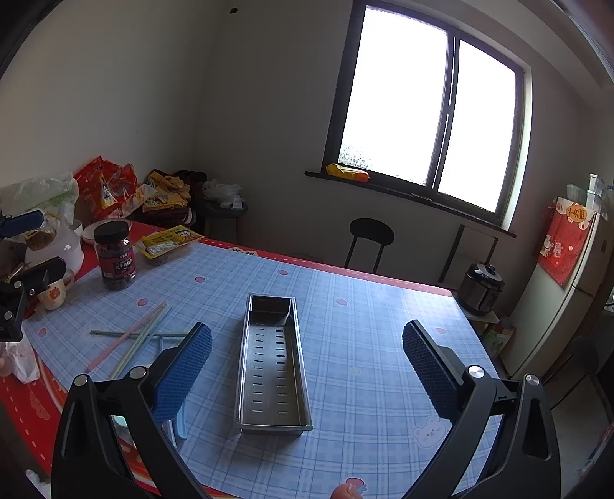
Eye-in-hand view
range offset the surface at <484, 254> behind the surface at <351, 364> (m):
0.933
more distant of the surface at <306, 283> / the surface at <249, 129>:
surface at <249, 129>
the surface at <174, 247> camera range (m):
0.574
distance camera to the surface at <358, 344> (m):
0.437
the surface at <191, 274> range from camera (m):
0.550
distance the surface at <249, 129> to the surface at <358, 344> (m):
1.299
